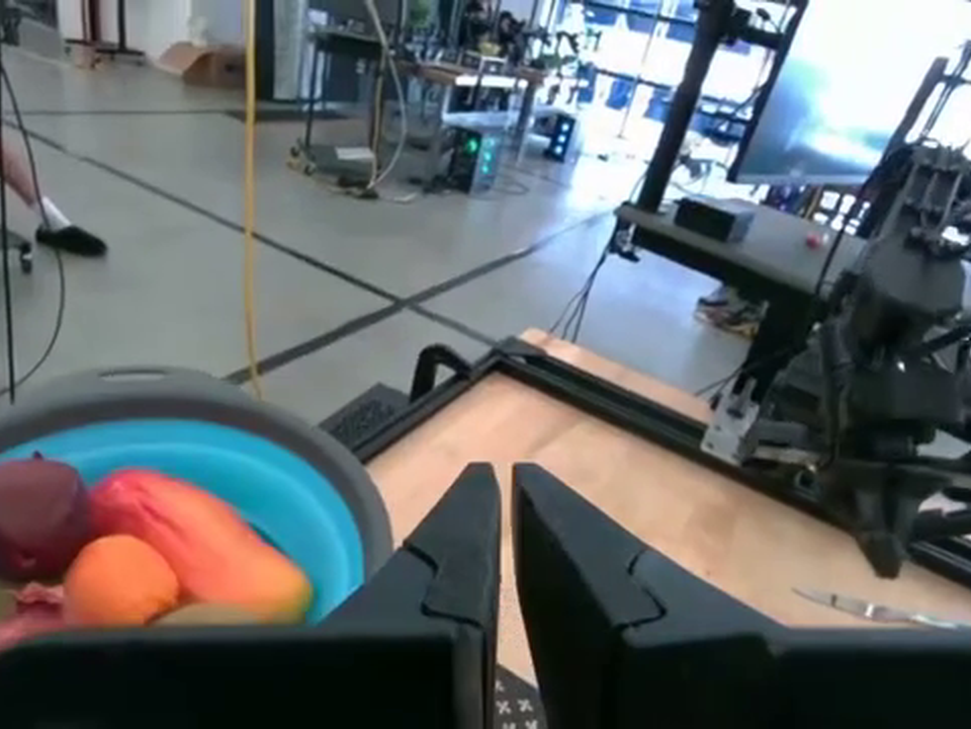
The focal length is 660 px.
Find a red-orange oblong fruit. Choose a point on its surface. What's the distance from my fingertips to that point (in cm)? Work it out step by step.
Where the fingertips would meet: pixel (500, 485), depth ≈ 11.0 cm
Red-orange oblong fruit: pixel (203, 531), depth ≈ 28.7 cm
Ahead = object depth - fingertip depth = 28.7 - 11.0 = 17.7 cm
Right of the fingertips ≈ -11.4 cm
Down from the fingertips ≈ 5.2 cm
Straight-line distance = √(ahead² + right² + down²) = √(17.7² + (-11.4)² + 5.2²) = 21.7 cm
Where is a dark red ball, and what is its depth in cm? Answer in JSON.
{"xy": [23, 513], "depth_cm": 24.1}
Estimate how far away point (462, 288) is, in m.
3.504
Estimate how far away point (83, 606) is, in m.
0.238
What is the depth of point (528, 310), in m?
3.434
